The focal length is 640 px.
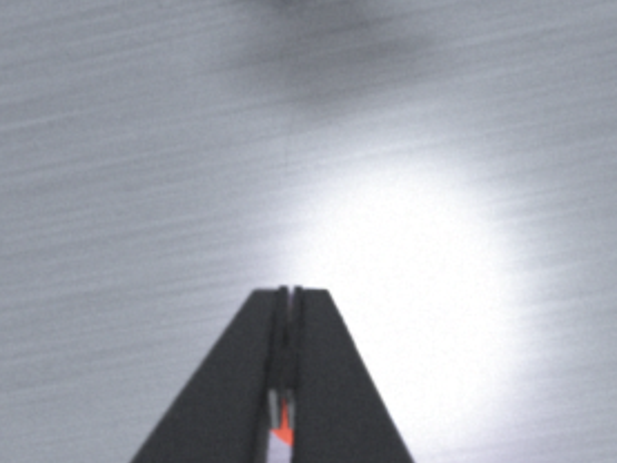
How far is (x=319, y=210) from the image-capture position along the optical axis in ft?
0.637

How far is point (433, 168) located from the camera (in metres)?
0.185

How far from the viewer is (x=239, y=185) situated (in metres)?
0.192

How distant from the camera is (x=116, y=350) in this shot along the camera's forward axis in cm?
22.4

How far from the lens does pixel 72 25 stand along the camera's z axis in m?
0.172

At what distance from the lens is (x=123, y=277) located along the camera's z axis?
0.688 feet

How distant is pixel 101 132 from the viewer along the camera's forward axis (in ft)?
0.612

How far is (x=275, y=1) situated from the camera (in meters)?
0.166

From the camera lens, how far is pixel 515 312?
20.7 cm
